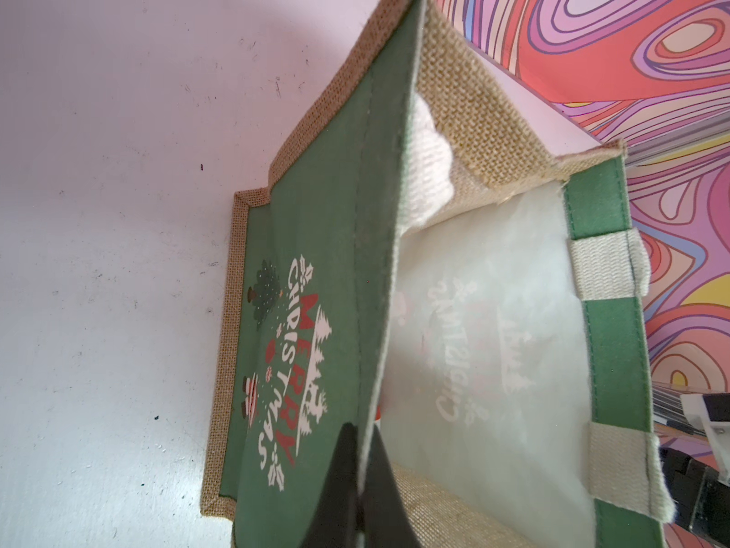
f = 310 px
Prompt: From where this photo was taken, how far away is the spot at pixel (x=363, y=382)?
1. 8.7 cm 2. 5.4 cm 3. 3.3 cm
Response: 1

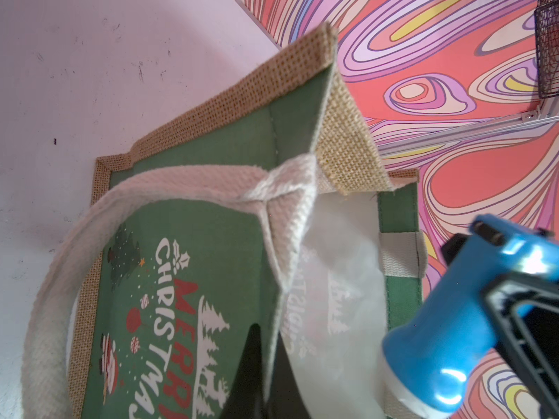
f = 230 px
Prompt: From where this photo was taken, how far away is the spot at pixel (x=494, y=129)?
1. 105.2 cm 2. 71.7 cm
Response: 2

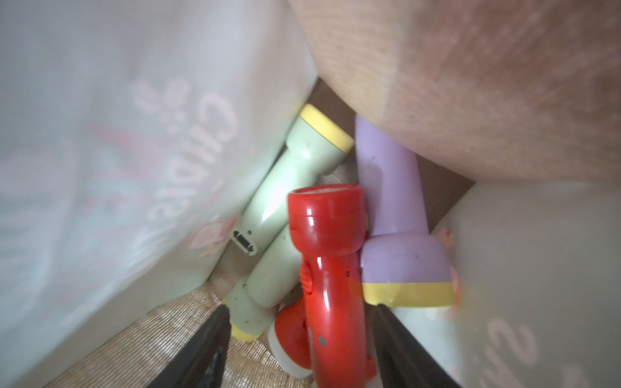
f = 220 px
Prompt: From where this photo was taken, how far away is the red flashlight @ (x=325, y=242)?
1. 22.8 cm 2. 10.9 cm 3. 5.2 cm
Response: 2

